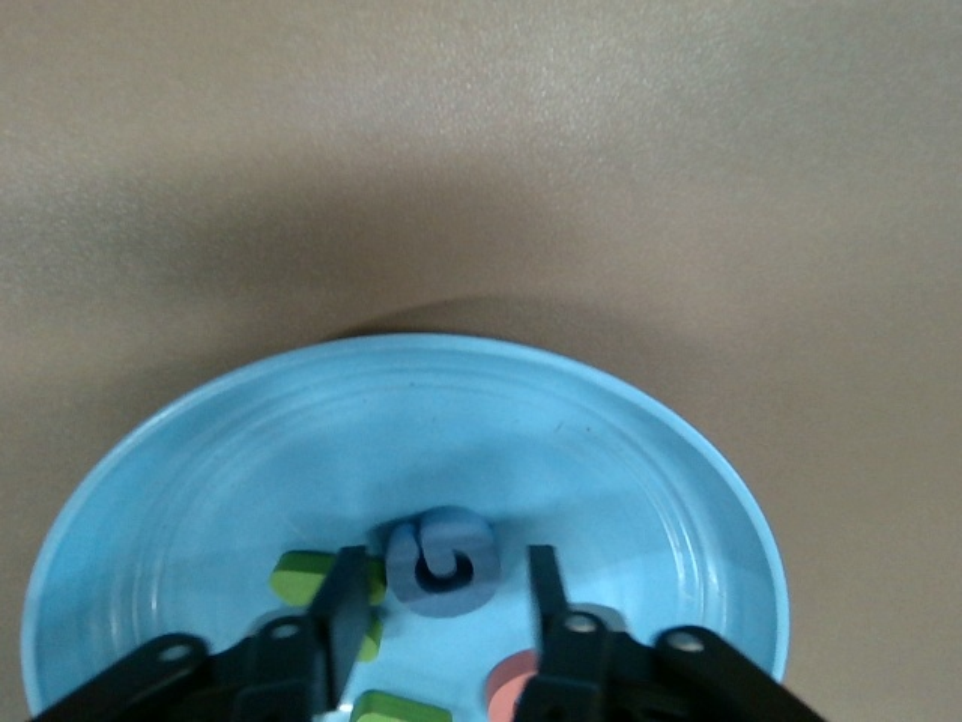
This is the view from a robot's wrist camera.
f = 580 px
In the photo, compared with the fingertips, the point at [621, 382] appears higher.
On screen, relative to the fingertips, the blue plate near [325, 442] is higher.
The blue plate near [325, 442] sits 2 inches from the gripper's fingertips.
